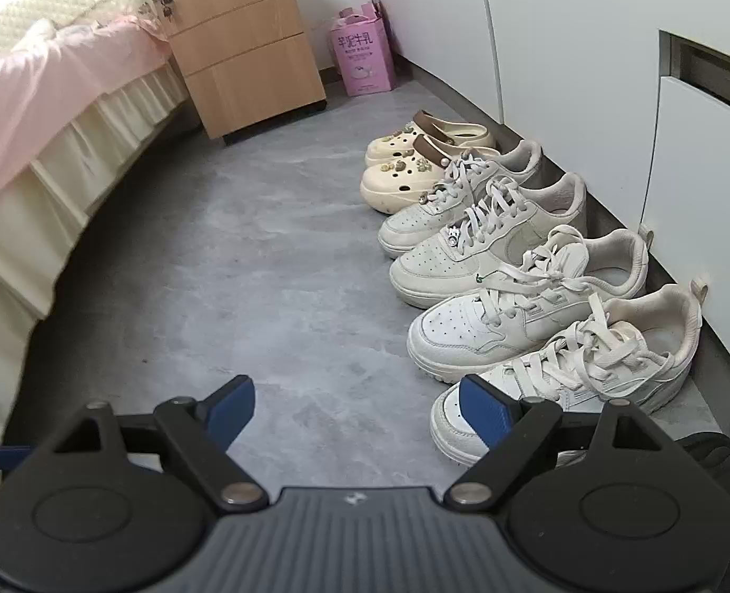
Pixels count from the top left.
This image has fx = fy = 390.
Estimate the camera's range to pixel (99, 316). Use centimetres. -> I'd say 65.2 centimetres.
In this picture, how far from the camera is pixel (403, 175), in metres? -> It's roughly 0.582 metres from the lens.
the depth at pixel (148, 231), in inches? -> The camera is 33.0 inches from pixel (148, 231).
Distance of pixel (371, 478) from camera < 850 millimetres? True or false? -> true
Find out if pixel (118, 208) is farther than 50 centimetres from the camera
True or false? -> true
